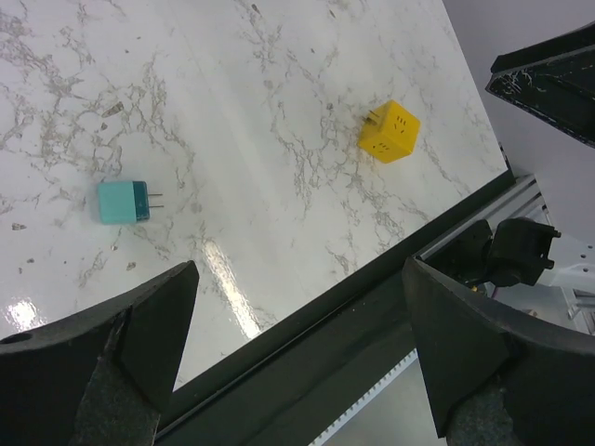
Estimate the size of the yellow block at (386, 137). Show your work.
Real size ≈ 7.6 cm
Edge pixels: (374, 155), (406, 111)
Size in the image = √((406 - 374)² + (155 - 111)²) = 54 px
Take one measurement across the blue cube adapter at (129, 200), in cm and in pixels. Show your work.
Real size ≈ 4.2 cm
Edge pixels: (129, 181), (131, 223)
Size in the image = √((131 - 129)² + (223 - 181)²) = 42 px
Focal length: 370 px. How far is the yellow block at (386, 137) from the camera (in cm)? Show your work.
Distance from the camera = focal length · real size / size in the image = 370 · 7.6 / 54 = 52.1 cm
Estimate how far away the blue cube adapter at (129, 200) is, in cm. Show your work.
Distance from the camera = focal length · real size / size in the image = 370 · 4.2 / 42 = 37.0 cm
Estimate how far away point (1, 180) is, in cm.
33.4
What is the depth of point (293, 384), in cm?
44.4
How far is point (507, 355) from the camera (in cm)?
7.4
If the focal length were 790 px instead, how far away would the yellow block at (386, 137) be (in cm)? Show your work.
Distance from the camera = focal length · real size / size in the image = 790 · 7.6 / 54 = 111.2 cm
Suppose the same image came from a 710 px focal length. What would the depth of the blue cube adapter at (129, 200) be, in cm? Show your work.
Distance from the camera = focal length · real size / size in the image = 710 · 4.2 / 42 = 71.0 cm
